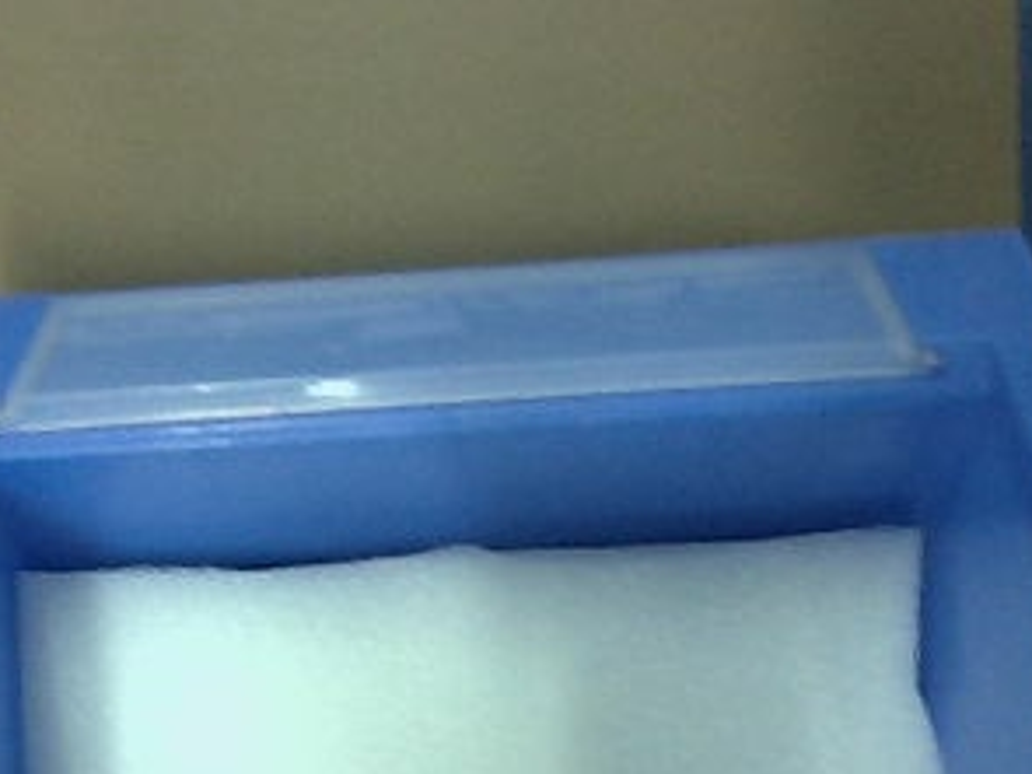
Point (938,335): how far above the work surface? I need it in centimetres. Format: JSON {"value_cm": 6.6}
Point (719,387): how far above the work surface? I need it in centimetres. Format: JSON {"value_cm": 6.7}
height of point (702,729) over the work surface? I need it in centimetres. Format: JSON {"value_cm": 3.6}
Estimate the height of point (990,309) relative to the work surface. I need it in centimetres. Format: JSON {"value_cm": 6.2}
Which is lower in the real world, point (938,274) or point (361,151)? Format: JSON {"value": "point (361,151)"}
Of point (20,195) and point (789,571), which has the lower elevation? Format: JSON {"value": "point (20,195)"}
